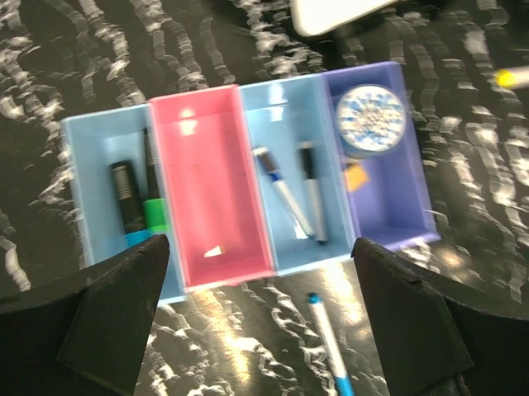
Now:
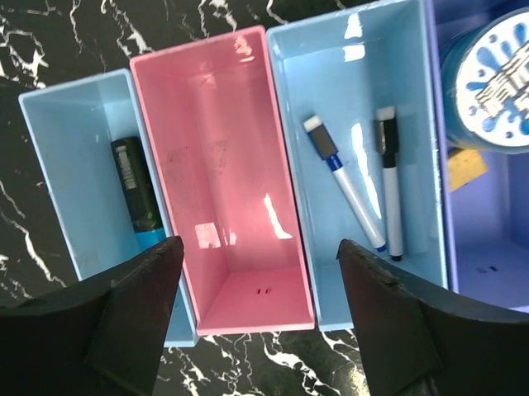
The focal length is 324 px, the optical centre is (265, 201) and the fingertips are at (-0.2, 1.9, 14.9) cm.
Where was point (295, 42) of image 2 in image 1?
[250, 98]
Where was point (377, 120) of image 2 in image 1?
[299, 149]
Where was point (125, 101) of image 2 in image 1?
[125, 135]
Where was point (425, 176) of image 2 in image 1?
[335, 183]
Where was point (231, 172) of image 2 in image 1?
[205, 187]
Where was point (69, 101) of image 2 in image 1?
[89, 130]
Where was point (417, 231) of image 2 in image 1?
[334, 222]
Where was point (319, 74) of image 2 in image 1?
[261, 122]
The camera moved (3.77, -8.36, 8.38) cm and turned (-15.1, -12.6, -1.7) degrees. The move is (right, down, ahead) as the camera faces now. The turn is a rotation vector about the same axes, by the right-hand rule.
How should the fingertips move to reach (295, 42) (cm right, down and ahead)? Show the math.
In image 1: (250, 98)
Lens distortion: small
Corrected for the turn = (250, 98) rotated by (15.1, 12.6, 1.7) degrees = (330, -10)
Disparity in y = -10 − 42 = -52 px
Pixels from centre = -10 − 201 = -211 px
Depth = (focal length × move down − pixels from centre × move ahead) ÷ disparity = (324 × (-8.36) − (-211) × 8.38) ÷ (-52) = (-2708.64 − (-1768.18)) ÷ (-52) = -940.46 ÷ (-52) = 18.1 cm
Right of the camera = (x − centre x) × depth ÷ focal length = (295 − 265) × 18.1 ÷ 324 = 1.7 cm
Down from the camera = (y − centre y) × depth ÷ focal length = (42 − 201) × 18.1 ÷ 324 = -8.9 cm
From the fingertips = (right, down, depth) − fingertips = (1.7, -8.9, 18.1) − (-0.2, 1.9, 14.9) = (1.9, -10.8, 3.2) cm
Between the fingers? no
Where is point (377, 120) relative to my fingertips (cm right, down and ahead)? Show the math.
In image 1: (299, 149)
Lens distortion: small
Corrected for the turn = (299, 149) rotated by (15.1, 12.6, 1.7) degrees = (384, 52)
Disparity in y = 52 − 120 = -68 px
Pixels from centre = 52 − 201 = -149 px
Depth = (focal length × move down − pixels from centre × move ahead) ÷ disparity = (324 × (-8.36) − (-149) × 8.38) ÷ (-68) = (-2708.64 − (-1248.62)) ÷ (-68) = -1460.02 ÷ (-68) = 21.5 cm
Right of the camera = (x − centre x) × depth ÷ focal length = (377 − 265) × 21.5 ÷ 324 = 7.4 cm
Down from the camera = (y − centre y) × depth ÷ focal length = (120 − 201) × 21.5 ÷ 324 = -5.4 cm
From the fingertips = (right, down, depth) − fingertips = (7.4, -5.4, 21.5) − (-0.2, 1.9, 14.9) = (7.6, -7.3, 6.6) cm
Between the fingers? no
